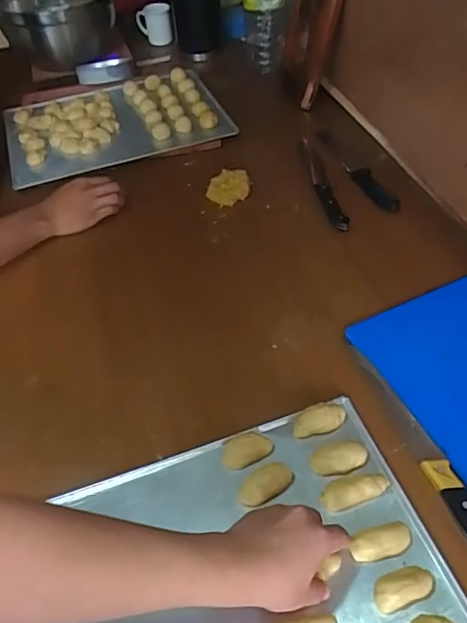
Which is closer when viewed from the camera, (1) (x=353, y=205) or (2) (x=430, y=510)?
(2) (x=430, y=510)

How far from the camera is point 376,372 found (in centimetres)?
66.8

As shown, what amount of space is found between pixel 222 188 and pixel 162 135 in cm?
20.1

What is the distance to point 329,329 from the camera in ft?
2.343

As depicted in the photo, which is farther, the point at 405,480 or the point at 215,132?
the point at 215,132

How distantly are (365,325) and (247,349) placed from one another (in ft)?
0.542

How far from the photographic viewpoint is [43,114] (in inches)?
41.25

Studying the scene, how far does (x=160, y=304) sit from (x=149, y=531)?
438mm

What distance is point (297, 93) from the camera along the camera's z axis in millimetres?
1114

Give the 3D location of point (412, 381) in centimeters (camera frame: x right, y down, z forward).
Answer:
(23.0, 8.9, 65.7)

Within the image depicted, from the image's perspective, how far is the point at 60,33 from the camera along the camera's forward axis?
3.568 ft

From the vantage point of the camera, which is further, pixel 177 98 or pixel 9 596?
pixel 177 98

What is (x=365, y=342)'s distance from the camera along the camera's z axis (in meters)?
0.688

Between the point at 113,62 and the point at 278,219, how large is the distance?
0.616m

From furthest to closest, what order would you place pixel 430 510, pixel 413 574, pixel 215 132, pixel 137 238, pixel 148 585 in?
pixel 215 132, pixel 137 238, pixel 430 510, pixel 413 574, pixel 148 585

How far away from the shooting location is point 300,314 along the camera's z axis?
73.2cm

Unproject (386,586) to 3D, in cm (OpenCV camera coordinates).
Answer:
(14.4, 25.9, 48.2)

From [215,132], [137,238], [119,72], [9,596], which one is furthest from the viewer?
[119,72]

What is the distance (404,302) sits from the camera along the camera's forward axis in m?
0.740

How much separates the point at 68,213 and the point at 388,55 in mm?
619

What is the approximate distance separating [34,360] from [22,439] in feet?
0.403

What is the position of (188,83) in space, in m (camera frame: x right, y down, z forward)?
(-0.099, -0.495, 1.112)

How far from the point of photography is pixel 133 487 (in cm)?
57.4
